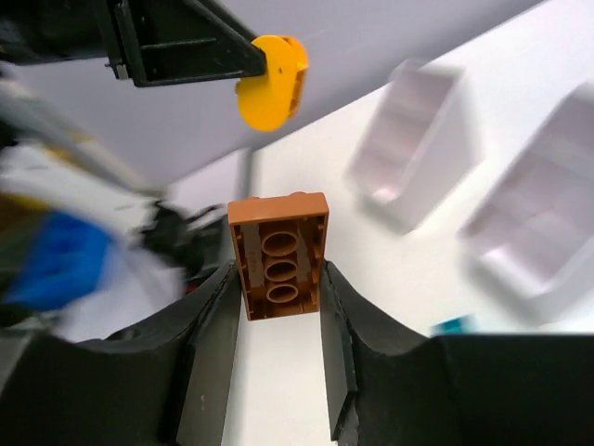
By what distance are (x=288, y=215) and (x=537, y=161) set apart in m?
0.309

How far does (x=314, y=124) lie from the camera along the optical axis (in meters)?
0.724

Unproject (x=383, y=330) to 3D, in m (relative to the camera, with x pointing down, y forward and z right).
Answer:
(0.022, 0.080, 0.019)

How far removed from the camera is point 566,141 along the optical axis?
340 mm

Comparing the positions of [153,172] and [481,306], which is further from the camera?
[153,172]

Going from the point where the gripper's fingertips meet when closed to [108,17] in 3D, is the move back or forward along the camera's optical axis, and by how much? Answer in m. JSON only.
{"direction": "forward", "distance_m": 0.073}

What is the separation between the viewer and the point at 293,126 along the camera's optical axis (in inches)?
30.70

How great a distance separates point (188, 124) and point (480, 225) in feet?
2.044

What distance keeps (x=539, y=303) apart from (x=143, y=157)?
80.7 cm

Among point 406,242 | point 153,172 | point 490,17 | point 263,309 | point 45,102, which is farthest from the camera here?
point 153,172

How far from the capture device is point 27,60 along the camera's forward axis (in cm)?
26.6

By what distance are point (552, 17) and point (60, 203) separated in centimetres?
76.4

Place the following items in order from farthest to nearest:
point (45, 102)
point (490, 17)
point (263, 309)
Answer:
point (45, 102) > point (490, 17) > point (263, 309)

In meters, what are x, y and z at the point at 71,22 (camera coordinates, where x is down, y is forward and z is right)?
(-0.136, 0.238, -0.150)

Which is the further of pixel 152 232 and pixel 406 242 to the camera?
pixel 152 232

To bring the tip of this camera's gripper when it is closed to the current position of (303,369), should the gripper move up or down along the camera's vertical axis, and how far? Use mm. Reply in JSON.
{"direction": "down", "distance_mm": 156}

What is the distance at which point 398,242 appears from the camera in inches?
18.64

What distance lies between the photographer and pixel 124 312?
68.6 centimetres

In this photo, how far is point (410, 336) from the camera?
7.4 centimetres

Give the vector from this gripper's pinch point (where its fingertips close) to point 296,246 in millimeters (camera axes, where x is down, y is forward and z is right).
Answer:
(-10, -24, 6)

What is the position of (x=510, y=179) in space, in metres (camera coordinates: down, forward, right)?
(-0.047, 0.349, 0.206)

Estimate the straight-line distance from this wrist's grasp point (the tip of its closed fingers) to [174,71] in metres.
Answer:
0.171

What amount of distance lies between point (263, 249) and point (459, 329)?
30.8 centimetres

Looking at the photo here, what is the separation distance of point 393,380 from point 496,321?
0.377 meters

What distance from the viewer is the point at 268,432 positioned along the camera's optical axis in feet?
1.382

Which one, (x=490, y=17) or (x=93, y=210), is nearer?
(x=93, y=210)

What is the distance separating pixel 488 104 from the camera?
523 mm
